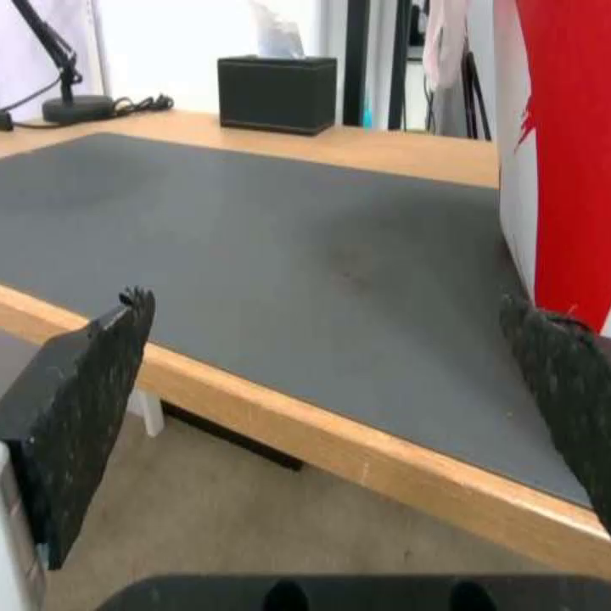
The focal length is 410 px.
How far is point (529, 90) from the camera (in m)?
0.216
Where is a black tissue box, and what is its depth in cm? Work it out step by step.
Location: (269, 94)
Endpoints: (219, 94), (335, 96)
Size in the image = √((335 − 219)² + (96 − 94)²) = 116 px
True size ≈ 22.5 cm
Depth = focal length × true size ÷ size in the image = 410 × 22.5 ÷ 116 = 79.5 cm
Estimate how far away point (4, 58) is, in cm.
111.7
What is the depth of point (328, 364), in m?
0.270
